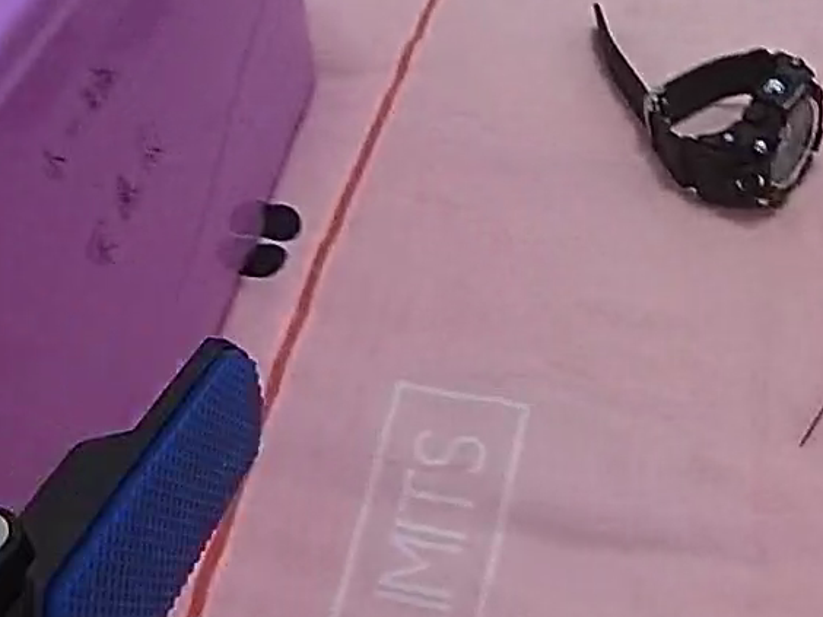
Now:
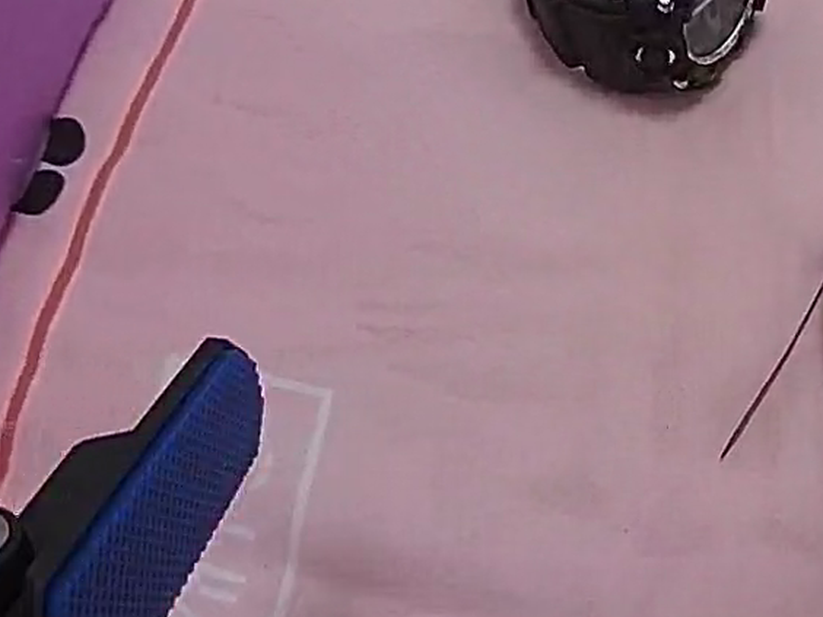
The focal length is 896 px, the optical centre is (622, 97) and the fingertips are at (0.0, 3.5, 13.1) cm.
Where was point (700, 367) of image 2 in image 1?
[782, 391]
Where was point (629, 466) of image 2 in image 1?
[738, 454]
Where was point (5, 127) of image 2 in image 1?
[230, 208]
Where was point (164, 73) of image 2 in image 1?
[364, 175]
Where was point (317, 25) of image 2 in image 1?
[487, 147]
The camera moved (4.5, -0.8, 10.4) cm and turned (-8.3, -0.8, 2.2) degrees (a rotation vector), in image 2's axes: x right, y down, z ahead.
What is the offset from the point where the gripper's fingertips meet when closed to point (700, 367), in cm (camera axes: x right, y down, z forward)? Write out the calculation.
Match in image 1: (782, 391)
Lens distortion: too large to triangulate
Estimated depth ~ 20.5 cm
Right of the camera ~ 1.8 cm
Down from the camera ~ 6.4 cm
Offset = (right, down, depth) - fingertips = (1.8, 6.4, 20.5) - (0.0, 3.5, 13.1) = (1.8, 2.9, 7.4) cm
Between the fingers? no
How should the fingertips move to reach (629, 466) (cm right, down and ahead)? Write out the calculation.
Match in image 1: (738, 454)
Lens distortion: large, but it has little effect on this depth
Without the rotation = (738, 454) rotated by (8.3, 0.8, -2.2) degrees = (756, 307)
Shift in y = 307 - 466 = -159 px
Pixels from centre = 307 - 97 = 210 px
Depth = (focal length * move down - pixels from centre * move ahead) / shift = (896 * (-0.8) - 210 * 10.4) / (-159) = (-716.8 - 2184) / (-159) = -2900.8 / (-159) = 18.2 cm
Right of the camera ~ 0.1 cm
Down from the camera ~ 7.9 cm
Offset = (right, down, depth) - fingertips = (0.1, 7.9, 18.2) - (0.0, 3.5, 13.1) = (0.1, 4.4, 5.1) cm
Between the fingers? no
